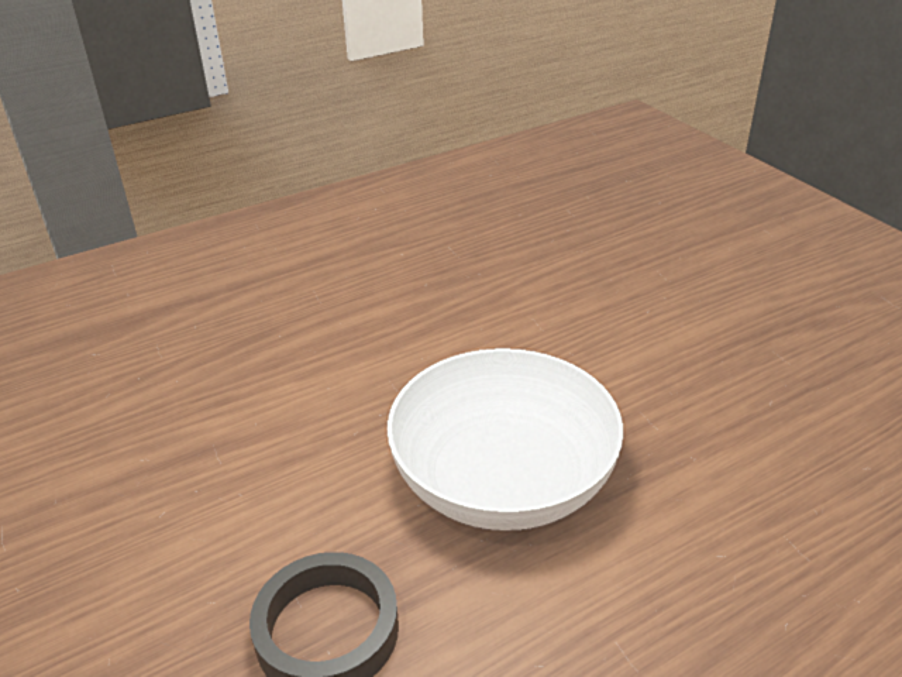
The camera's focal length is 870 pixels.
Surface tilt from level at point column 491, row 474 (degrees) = 0
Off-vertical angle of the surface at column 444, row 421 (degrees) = 46
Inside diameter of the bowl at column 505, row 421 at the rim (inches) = 7.0
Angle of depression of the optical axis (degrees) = 38
